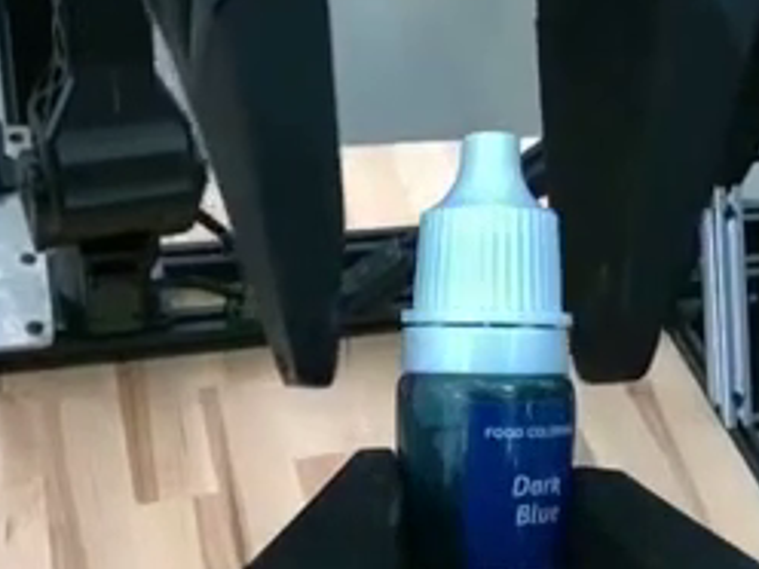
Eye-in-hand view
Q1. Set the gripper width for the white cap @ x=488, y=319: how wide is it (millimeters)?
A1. 14 millimeters

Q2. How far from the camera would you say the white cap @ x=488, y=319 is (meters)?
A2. 0.098 meters

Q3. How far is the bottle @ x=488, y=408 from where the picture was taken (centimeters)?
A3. 9.6 centimeters

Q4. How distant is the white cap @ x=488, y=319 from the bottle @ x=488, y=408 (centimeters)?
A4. 0.9 centimeters

